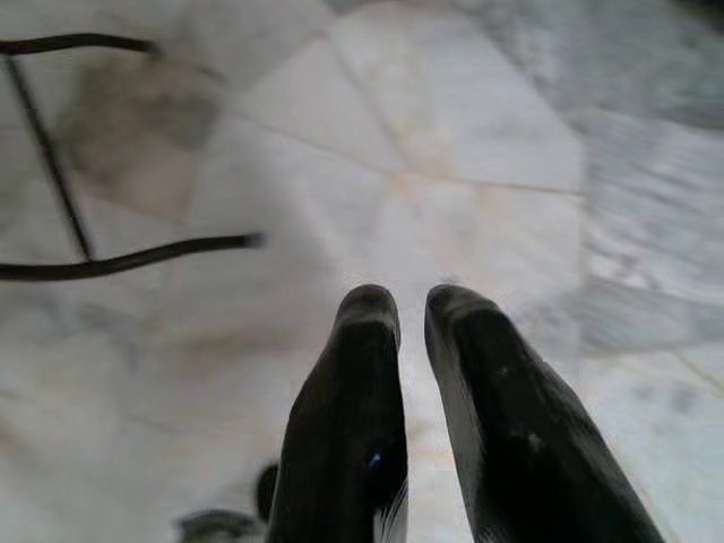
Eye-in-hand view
The surface at (87, 368) has a depth from the camera of 755 mm.
Relative to the camera, the surface at (382, 174) sits at a depth of 776 mm.
The surface at (300, 68) appears at a camera distance of 843 mm.
The depth of the surface at (721, 120) is 774 mm.
The distance between the lens and the surface at (53, 105) is 867 mm.
The surface at (700, 152) sits 763 mm from the camera.
From the look of it, the surface at (619, 42) is 814 mm from the camera.
